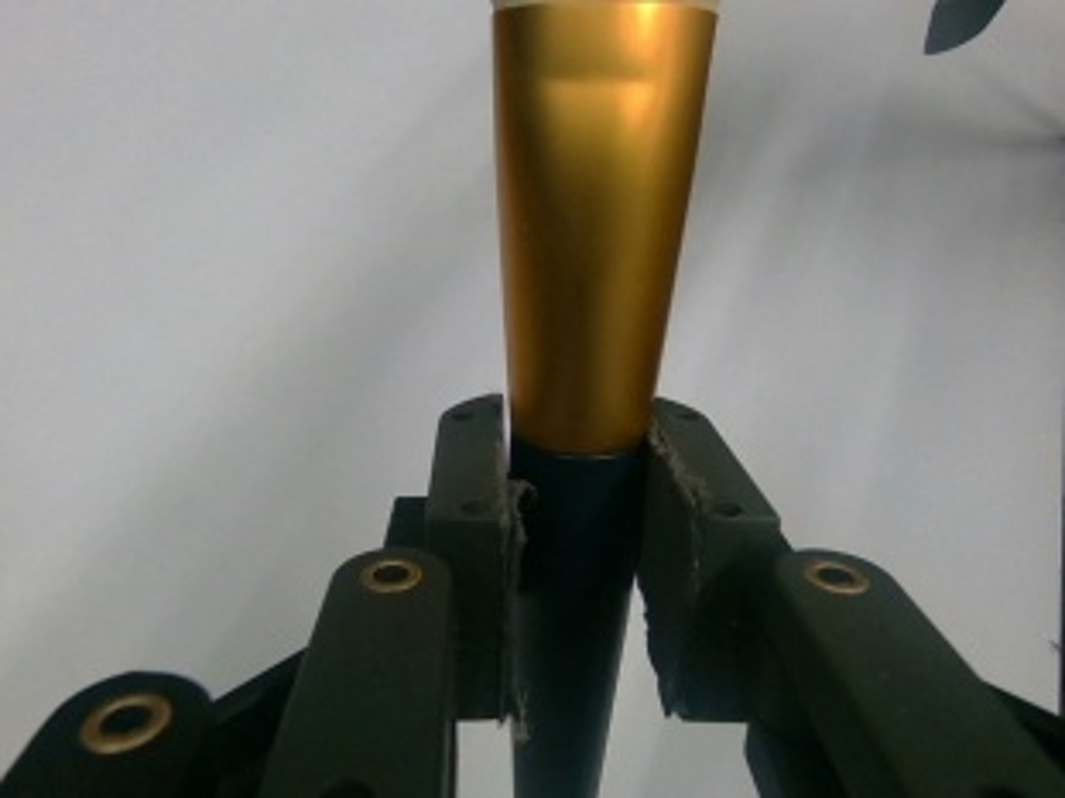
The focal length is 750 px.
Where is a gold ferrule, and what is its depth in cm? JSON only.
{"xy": [600, 63], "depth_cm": 7.2}
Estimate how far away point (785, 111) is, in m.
0.340
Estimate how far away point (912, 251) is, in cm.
29.9
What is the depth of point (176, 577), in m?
0.203
